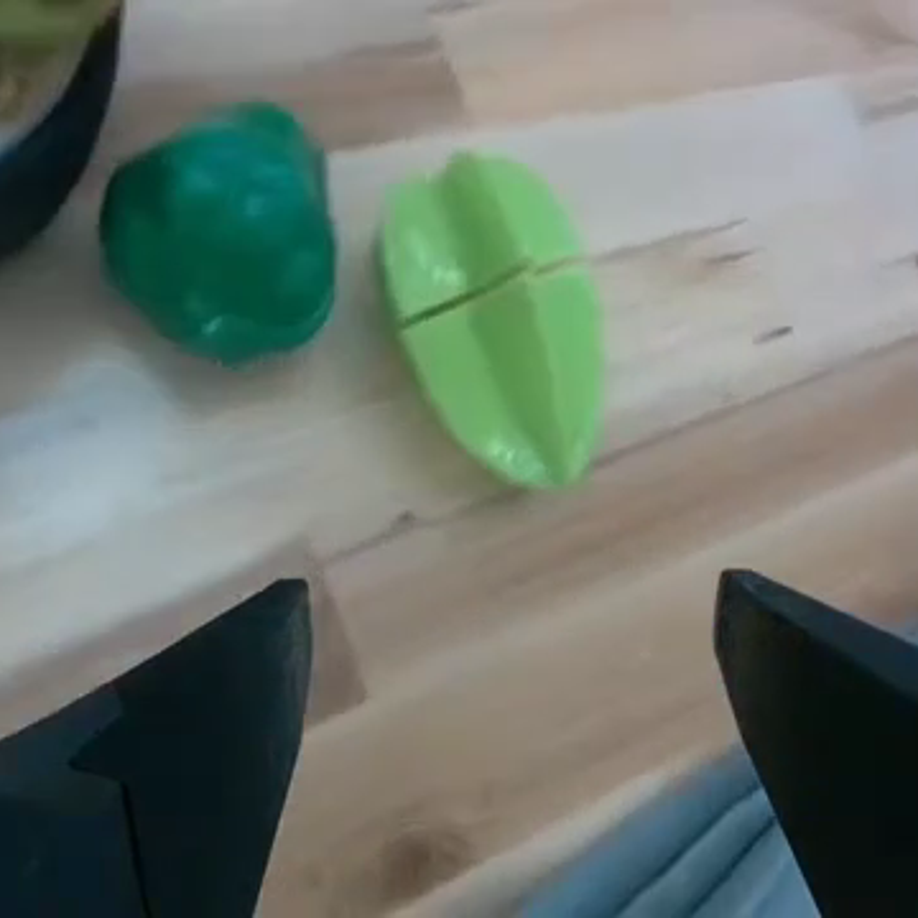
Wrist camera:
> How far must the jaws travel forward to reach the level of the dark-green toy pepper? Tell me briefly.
Approx. 0.066 m.
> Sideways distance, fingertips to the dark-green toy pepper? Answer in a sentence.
That's 0.052 m to the left.
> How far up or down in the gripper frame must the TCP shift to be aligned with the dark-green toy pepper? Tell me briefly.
0.045 m up in the tool frame.
